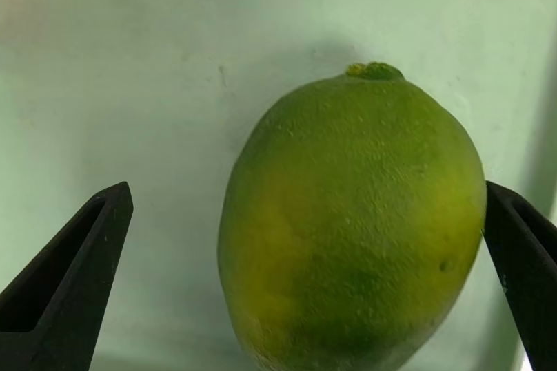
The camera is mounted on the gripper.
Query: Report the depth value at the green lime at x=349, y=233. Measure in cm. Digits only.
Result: 8.7
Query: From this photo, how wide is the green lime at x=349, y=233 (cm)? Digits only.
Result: 5.8
